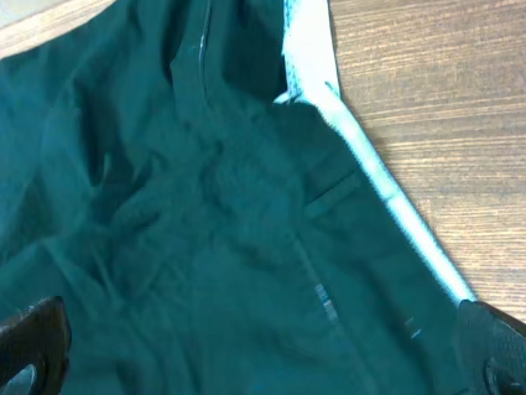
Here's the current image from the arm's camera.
Prompt: Tell me whether the jaws would still fall short of the dark cloth at (185, 211) once pushed 10 cm along their axis.
Response: yes

Prompt: Must the end effector translate rightward to align with the dark cloth at (185, 211)?
Response: no

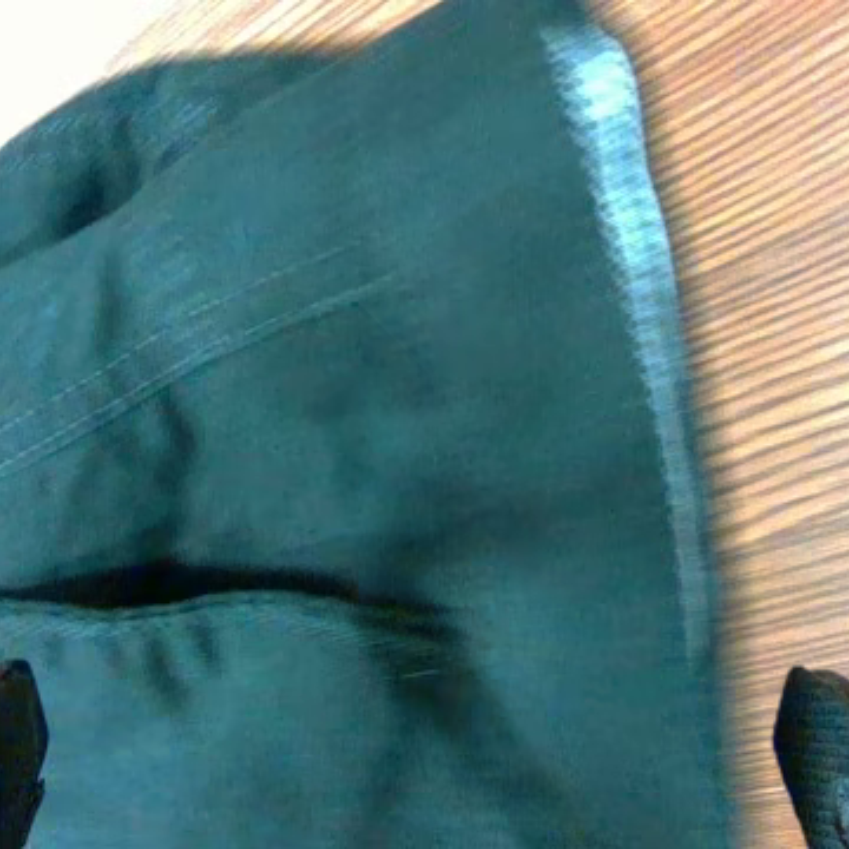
Prompt: Tell me whether the jaws would still fall short of the dark cloth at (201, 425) once pushed 20 cm along their axis.
Response: no

Prompt: Must the end effector translate rightward to align with the dark cloth?
Response: no

